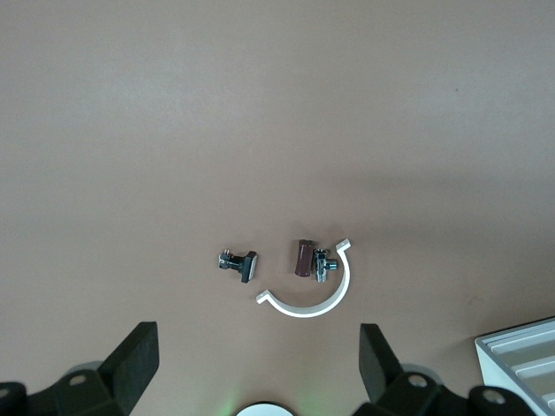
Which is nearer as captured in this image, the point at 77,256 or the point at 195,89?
the point at 195,89

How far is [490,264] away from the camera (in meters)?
0.620

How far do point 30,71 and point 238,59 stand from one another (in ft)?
1.108

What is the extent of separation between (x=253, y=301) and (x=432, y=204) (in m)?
0.369

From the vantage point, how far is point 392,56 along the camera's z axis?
0.543 meters

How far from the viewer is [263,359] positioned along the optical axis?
67.1 centimetres

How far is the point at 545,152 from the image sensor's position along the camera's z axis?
57.3 centimetres

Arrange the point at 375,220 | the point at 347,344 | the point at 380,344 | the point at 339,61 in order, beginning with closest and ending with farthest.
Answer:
1. the point at 380,344
2. the point at 339,61
3. the point at 375,220
4. the point at 347,344

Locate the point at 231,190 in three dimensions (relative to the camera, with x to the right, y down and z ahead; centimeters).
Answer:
(-7.9, -3.0, 59.6)

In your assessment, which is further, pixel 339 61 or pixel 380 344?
pixel 339 61

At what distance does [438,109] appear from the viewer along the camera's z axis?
56.0 cm

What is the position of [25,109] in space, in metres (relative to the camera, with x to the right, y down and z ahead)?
(-0.419, -0.164, 0.569)

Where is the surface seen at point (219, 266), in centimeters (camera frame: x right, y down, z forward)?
(-10.6, 10.7, 62.7)

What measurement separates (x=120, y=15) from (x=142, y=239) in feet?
1.206

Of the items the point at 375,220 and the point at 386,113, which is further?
the point at 375,220

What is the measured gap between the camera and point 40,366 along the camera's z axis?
682mm

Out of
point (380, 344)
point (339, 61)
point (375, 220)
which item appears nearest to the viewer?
point (380, 344)

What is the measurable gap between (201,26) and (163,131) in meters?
0.175

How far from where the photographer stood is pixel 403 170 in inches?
22.96

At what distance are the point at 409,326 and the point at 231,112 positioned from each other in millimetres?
514

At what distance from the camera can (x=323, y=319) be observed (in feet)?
2.131

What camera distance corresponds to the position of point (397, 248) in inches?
24.23

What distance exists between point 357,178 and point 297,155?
0.363 feet
